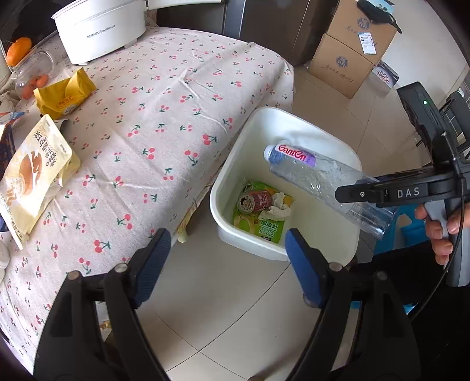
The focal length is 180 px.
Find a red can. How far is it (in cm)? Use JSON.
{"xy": [252, 201], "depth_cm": 44.6}
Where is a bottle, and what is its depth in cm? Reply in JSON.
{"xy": [314, 172], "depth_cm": 21.2}
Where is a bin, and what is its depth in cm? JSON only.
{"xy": [327, 232], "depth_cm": 28.8}
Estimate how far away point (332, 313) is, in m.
0.04
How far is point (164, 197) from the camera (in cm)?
15.9
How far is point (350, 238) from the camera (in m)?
0.21
